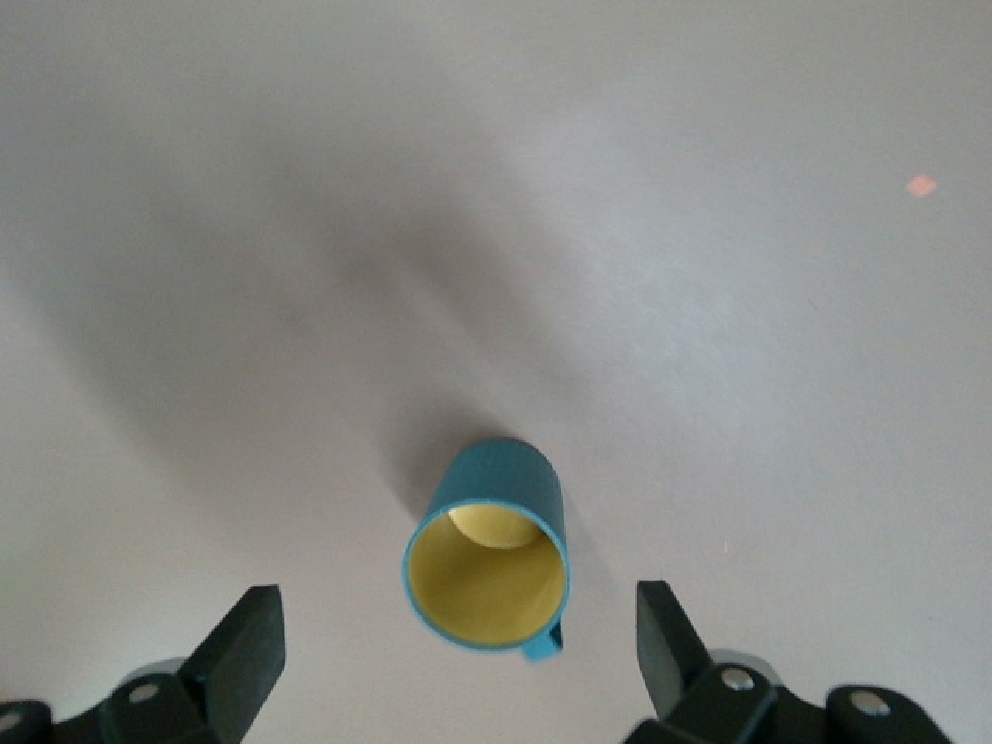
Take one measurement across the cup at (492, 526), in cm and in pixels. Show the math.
Real size ≈ 11.1 cm
Endpoints: (476, 648), (505, 439)
Size in pixels = √((505 - 476)² + (648 - 439)²) = 211 px
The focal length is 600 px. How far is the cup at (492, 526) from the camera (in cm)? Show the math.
Distance = focal length × real size / size in pixels = 600 × 11.1 / 211 = 31.6 cm
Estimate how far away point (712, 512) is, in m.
0.355
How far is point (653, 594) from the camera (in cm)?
13.8
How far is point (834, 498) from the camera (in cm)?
34.6
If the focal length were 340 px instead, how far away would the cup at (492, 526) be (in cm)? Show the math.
Distance = focal length × real size / size in pixels = 340 × 11.1 / 211 = 17.9 cm
